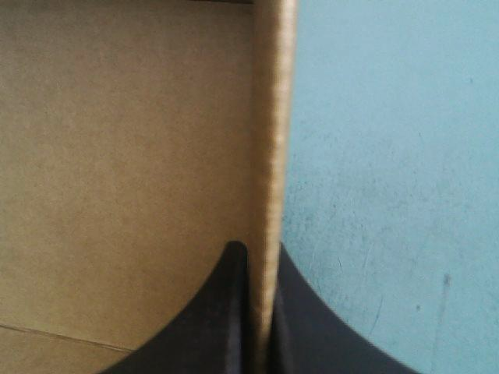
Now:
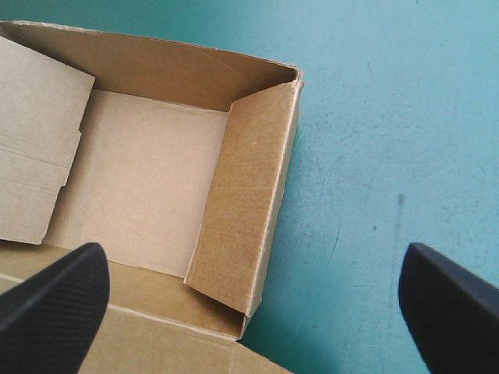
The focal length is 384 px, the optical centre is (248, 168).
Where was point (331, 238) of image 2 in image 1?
[372, 314]
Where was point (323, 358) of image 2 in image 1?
out of view
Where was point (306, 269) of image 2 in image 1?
hidden
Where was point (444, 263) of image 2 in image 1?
on the gripper
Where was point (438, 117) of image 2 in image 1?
[488, 196]
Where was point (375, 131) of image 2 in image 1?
[423, 203]
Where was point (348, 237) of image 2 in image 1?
[390, 315]
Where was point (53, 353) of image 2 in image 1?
on the gripper
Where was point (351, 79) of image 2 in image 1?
[401, 145]
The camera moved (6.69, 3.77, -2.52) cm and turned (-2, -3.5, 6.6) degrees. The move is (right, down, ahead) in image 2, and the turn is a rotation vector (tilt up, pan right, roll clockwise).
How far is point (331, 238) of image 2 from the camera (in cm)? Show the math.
Match in image 1: (372, 314)
Lens distortion: small
With the camera's turn undone = (372, 314) rotated by (2, 3.5, -6.6) degrees = (412, 285)
Parallax in x = 412 - 331 = 81 px
Pixels from centre = 412 - 248 = 164 px
Depth = (focal length * move right - pixels from centre * move ahead) / parallax = (384 * 6.69 - 164 * (-2.52)) / 81 = (2568.96 - (-413.28)) / 81 = 2982.24 / 81 = 36.8 cm
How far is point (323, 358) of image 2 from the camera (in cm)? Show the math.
Match in image 1: out of view, so can't triangulate
Estimated depth ~ 34.9 cm
